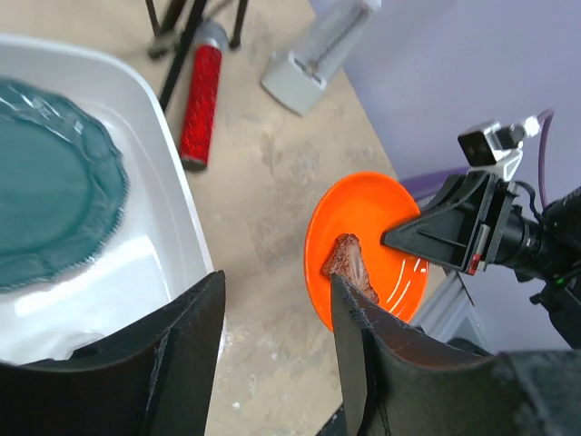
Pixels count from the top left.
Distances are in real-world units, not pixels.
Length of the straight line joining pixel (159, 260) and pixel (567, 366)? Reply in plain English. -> Just about 420mm.
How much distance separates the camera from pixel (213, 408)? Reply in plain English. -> That's 409mm.
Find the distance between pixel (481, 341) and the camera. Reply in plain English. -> Approximately 761mm.
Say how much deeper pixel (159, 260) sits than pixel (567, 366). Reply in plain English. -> 376mm behind.
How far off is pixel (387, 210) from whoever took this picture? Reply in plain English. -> Looks like 341mm.
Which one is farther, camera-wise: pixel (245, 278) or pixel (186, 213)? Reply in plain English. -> Probably pixel (245, 278).
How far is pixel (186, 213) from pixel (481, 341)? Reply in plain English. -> 700mm or so.
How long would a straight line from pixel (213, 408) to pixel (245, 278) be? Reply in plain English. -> approx 159mm
